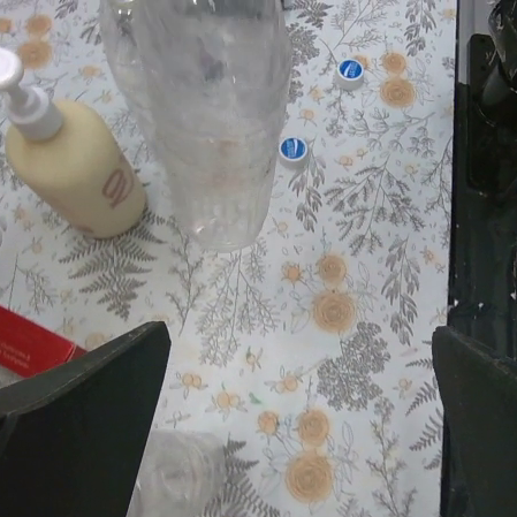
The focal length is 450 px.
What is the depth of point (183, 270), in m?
0.43
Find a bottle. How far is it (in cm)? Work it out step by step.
Position in the image: (62, 150)
Opposite edges: (21, 178), (85, 106)
Size in pixels = √((85 - 21)² + (178 - 106)²) = 96 px
Real size ≈ 7.2 cm
Depth = focal length · real size / size in pixels = 450 · 7.2 / 96 = 33.8 cm
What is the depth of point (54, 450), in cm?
8.4
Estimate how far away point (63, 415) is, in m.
0.09
